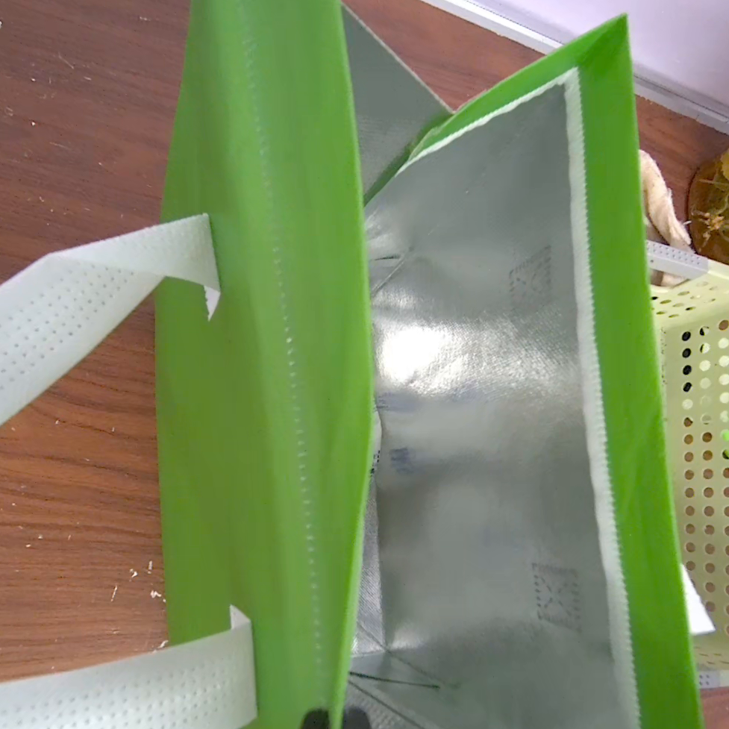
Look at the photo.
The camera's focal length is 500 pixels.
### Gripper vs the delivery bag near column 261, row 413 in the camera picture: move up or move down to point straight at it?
up

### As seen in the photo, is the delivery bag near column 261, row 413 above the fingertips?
yes

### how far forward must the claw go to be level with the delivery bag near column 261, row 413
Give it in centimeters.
about 3.5 cm

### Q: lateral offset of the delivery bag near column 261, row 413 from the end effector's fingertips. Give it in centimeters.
1.3 cm to the left

